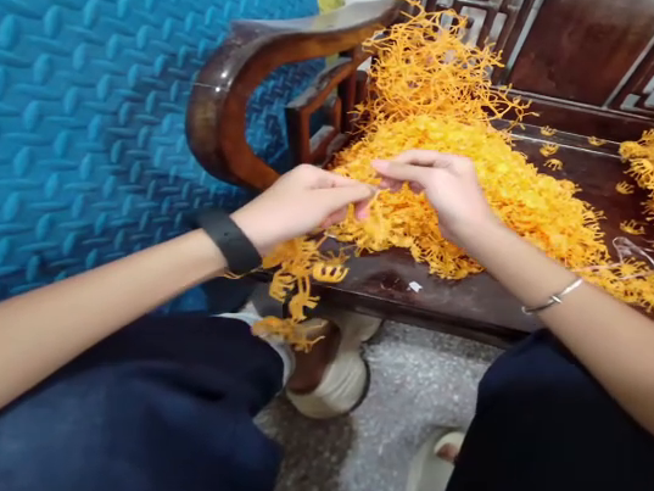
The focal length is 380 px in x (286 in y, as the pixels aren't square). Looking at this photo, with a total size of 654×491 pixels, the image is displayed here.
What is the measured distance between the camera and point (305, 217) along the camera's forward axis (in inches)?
9.64

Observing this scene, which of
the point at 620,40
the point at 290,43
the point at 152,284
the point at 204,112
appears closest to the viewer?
the point at 152,284

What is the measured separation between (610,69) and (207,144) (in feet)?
2.079

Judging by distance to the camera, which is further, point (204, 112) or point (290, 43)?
point (290, 43)

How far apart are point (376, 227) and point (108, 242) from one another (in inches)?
9.79

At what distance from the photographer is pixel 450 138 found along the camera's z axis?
1.325 ft

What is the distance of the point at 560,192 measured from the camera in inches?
16.10

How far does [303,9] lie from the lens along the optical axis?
0.470m

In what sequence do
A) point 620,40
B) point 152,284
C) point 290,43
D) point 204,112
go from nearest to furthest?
point 152,284
point 204,112
point 290,43
point 620,40

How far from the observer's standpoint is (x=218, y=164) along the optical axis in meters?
0.277

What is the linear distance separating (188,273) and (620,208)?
0.547 meters

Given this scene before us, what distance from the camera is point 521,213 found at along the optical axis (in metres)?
0.393

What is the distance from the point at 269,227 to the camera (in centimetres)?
23.7

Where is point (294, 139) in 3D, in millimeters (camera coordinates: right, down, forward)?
(-34, -143, 388)

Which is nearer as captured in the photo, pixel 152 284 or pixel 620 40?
pixel 152 284

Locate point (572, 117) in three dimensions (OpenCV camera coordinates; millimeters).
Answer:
(435, -295, 575)

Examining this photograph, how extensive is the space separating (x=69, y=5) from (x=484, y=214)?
345 millimetres

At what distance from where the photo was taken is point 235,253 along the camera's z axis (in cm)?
23.2

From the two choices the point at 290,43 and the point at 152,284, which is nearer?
the point at 152,284

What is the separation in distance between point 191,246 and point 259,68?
0.163 metres

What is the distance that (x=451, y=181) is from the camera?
252 mm

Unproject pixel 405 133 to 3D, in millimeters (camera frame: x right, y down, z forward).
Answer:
(89, -171, 421)

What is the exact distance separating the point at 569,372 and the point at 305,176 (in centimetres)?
25.3
